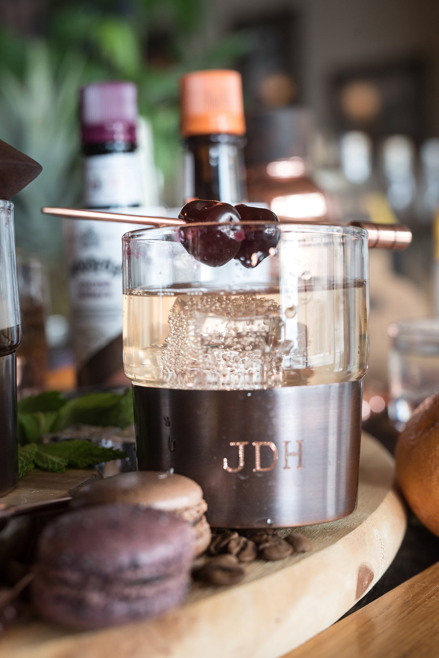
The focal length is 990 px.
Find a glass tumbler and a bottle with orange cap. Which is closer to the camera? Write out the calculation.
Glass tumbler: pixel (251, 364), depth ≈ 29.1 cm
Bottle with orange cap: pixel (213, 136), depth ≈ 43.1 cm
Depths: 29.1 < 43.1
Closer to the camera: glass tumbler
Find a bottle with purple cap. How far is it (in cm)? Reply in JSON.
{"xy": [101, 237], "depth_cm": 43.4}
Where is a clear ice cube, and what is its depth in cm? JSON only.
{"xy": [223, 343], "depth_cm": 29.2}
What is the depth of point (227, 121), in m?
0.43
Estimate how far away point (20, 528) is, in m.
0.27
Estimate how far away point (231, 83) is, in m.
0.43
